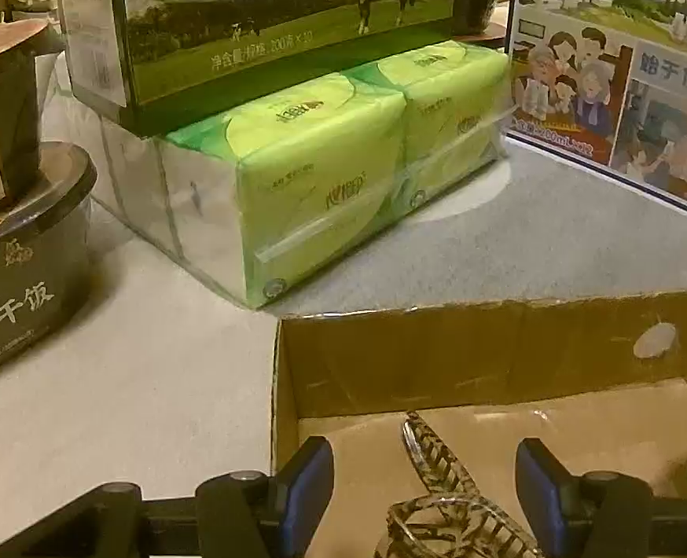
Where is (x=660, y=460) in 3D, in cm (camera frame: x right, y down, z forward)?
(14.6, 8.5, 23.6)

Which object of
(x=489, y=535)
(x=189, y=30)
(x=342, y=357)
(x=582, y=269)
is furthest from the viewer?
(x=582, y=269)

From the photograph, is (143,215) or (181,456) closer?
(181,456)

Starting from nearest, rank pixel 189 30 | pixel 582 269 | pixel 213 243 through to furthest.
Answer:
pixel 189 30 → pixel 213 243 → pixel 582 269

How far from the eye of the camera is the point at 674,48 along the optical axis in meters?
0.363

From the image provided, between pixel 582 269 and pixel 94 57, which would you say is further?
pixel 582 269

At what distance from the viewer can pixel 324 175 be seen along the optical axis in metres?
0.316

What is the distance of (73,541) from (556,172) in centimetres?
45.6

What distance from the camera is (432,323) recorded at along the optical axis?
23.7 cm

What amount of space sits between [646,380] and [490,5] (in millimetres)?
367

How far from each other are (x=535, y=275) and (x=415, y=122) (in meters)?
0.122

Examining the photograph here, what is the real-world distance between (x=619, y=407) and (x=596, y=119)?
275 millimetres

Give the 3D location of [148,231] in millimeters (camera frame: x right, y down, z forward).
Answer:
(-132, -33, 382)

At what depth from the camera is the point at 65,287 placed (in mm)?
323

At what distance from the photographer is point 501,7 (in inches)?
19.36

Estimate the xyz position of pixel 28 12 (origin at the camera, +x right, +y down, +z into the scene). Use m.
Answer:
(-0.562, -0.460, 0.844)

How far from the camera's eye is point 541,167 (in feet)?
1.526

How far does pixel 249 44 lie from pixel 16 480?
264 millimetres

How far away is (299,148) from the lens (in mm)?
299

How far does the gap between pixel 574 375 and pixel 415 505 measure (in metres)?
0.107

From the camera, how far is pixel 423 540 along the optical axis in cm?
20.4

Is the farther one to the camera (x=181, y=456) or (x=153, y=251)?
(x=153, y=251)

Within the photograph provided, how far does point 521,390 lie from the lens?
26.5cm
